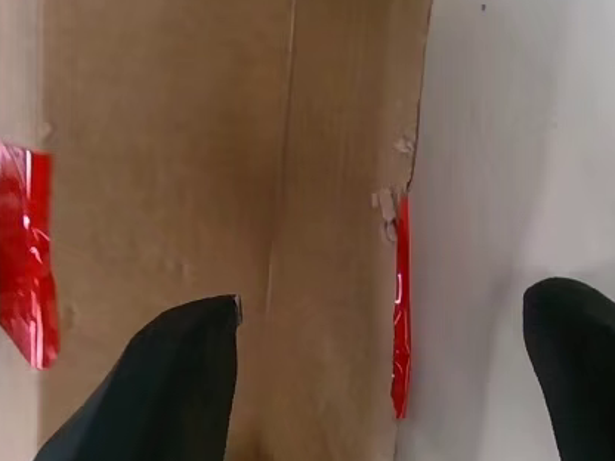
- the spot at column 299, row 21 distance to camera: 5.6 inches
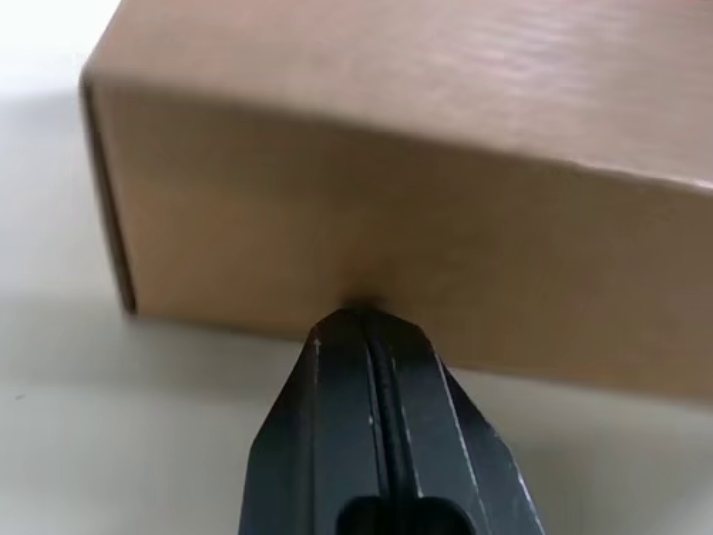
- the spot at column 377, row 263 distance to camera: 3.3 inches
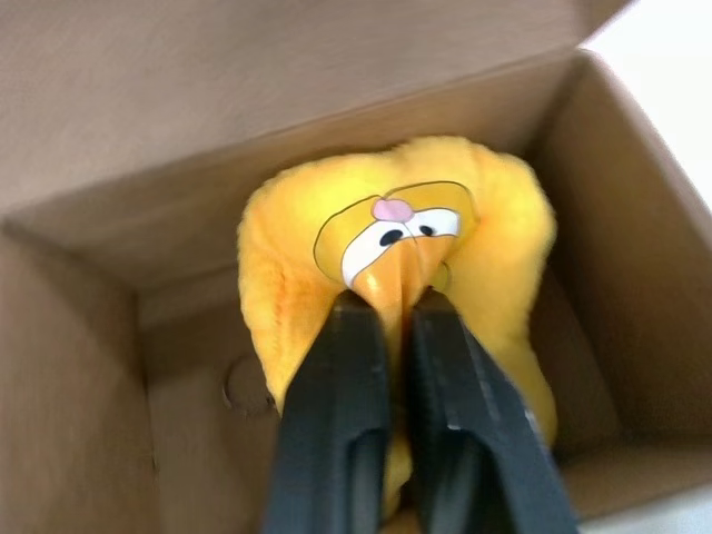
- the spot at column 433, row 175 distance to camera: 3.7 inches
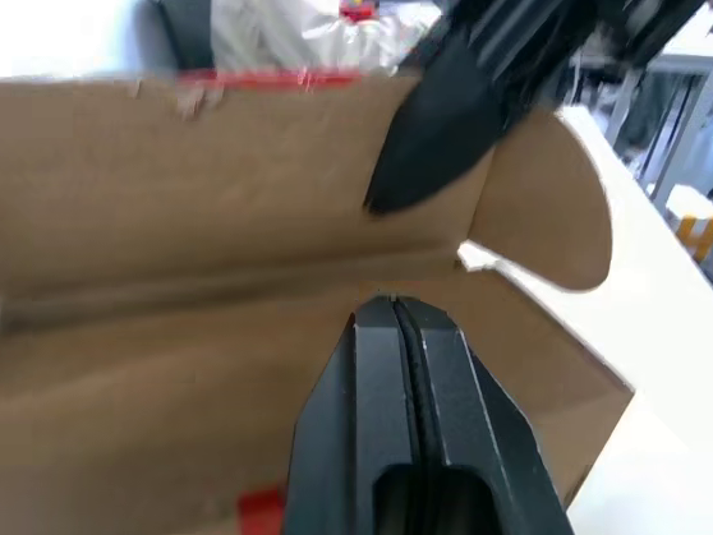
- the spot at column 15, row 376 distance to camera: 4.8 inches
